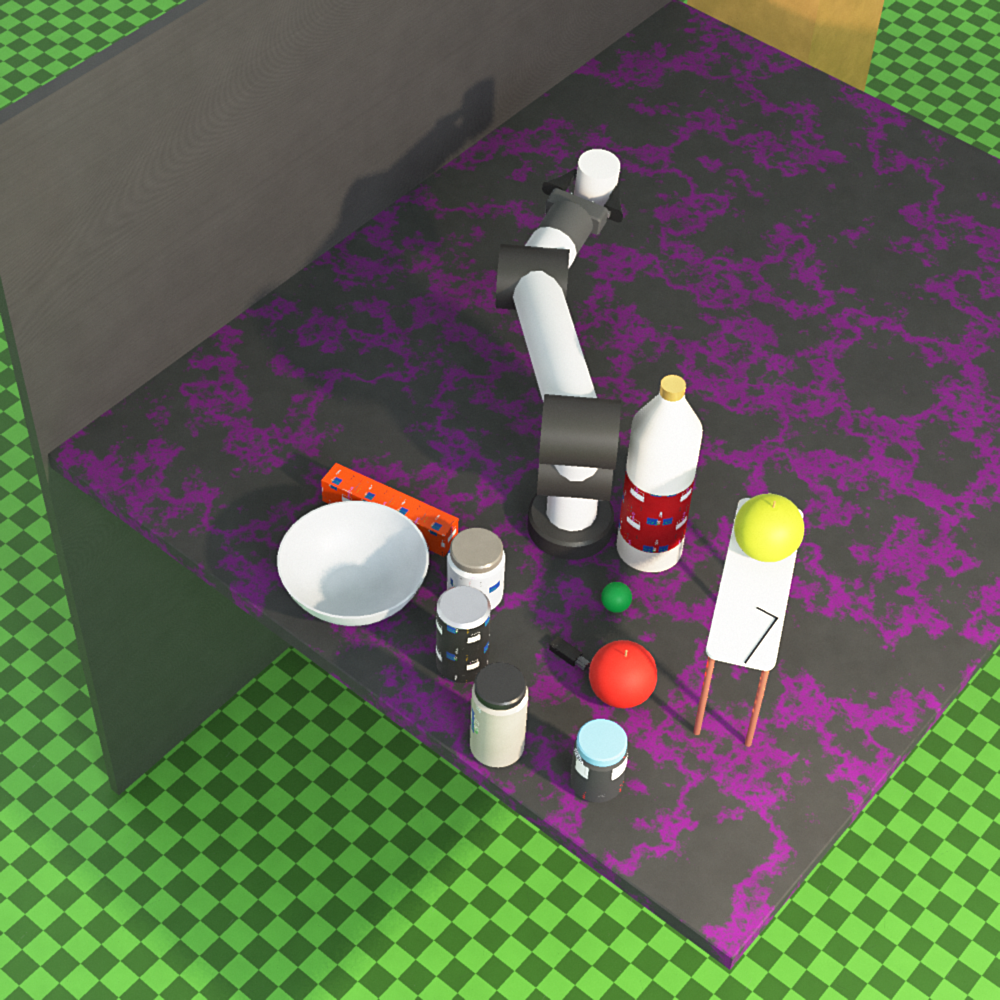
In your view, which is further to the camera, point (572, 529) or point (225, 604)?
point (225, 604)

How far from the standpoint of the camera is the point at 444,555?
248.6 cm

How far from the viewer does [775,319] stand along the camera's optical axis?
2804 millimetres

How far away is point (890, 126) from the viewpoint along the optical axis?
3114mm

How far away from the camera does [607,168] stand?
2.652m

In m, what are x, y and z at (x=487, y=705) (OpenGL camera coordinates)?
(-0.015, -0.239, -2.183)

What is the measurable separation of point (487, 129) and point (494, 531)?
0.840 meters

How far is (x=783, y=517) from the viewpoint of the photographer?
2.198 metres

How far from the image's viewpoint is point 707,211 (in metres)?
2.959

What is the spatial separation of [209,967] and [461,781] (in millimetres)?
539

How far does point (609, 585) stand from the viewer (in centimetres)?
242.1

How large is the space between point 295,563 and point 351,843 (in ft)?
2.994

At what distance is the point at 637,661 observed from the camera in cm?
229.5

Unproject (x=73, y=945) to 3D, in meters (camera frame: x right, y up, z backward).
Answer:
(-0.693, -0.724, -3.054)

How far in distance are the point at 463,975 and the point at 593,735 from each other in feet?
3.248

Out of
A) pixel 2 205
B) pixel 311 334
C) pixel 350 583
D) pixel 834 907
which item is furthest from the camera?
pixel 834 907
